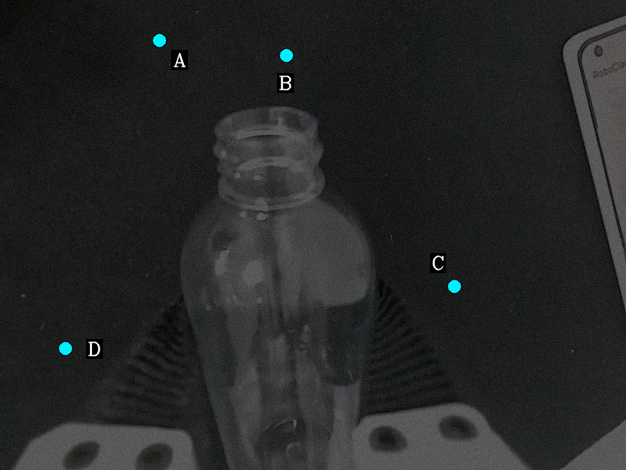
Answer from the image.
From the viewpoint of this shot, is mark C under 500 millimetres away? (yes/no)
yes
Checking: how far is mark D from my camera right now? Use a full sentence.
From where the picture was taken, mark D is about 155 millimetres away.
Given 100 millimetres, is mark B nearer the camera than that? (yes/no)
no
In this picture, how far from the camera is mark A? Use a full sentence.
Relative to the camera, mark A sits at a depth of 156 millimetres.
